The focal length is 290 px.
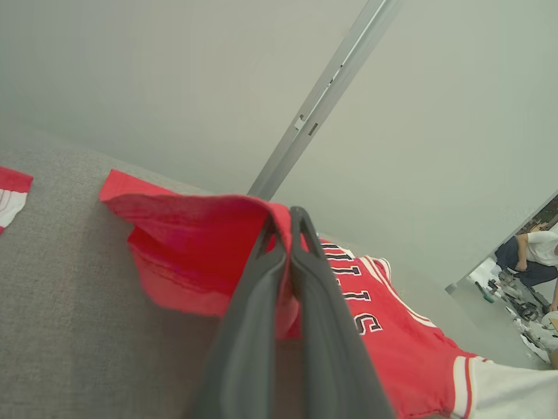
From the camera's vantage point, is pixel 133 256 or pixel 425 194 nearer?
pixel 133 256

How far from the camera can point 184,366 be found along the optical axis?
0.658 feet

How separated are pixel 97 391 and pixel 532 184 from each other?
1.37m

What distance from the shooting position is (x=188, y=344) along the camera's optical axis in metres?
0.21

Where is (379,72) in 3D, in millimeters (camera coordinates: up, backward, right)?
(332, -675, 244)

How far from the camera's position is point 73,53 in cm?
50.0

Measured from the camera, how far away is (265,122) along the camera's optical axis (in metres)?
0.68

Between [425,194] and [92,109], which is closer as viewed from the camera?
[92,109]

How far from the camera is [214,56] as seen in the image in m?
0.57

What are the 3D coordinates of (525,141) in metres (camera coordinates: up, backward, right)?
(0.222, -0.902, 0.804)

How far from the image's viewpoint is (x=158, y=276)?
24.1 cm

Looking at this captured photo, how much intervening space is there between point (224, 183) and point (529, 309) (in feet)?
10.77

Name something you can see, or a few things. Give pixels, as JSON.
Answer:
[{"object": "person", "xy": [540, 258]}]

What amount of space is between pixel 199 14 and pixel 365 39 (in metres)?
0.36

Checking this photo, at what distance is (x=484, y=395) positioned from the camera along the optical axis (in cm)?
25.9

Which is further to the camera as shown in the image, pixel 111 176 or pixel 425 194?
pixel 425 194

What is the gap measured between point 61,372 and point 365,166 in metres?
0.80

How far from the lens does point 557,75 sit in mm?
786
